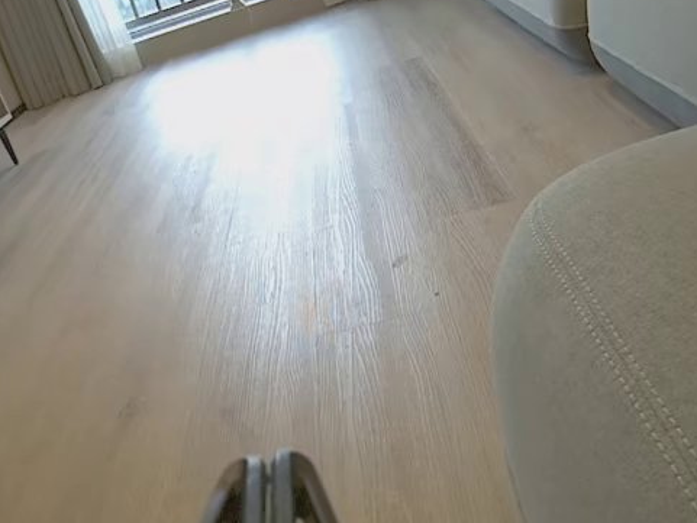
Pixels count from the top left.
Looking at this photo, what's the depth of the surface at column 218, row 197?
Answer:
Approximately 164.6 centimeters
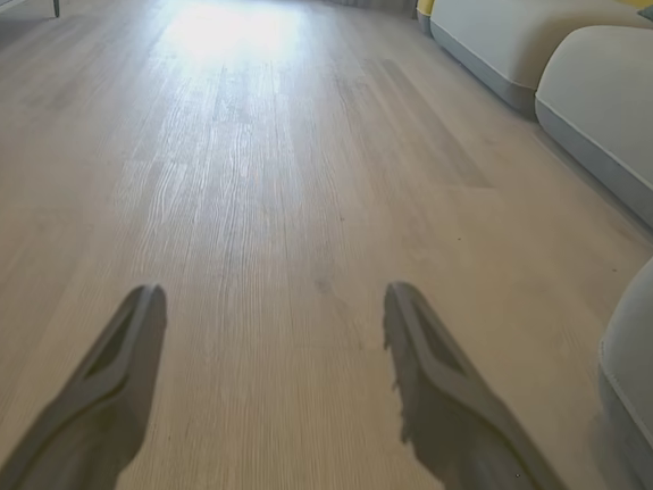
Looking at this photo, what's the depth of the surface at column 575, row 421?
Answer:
Approximately 78.8 centimeters
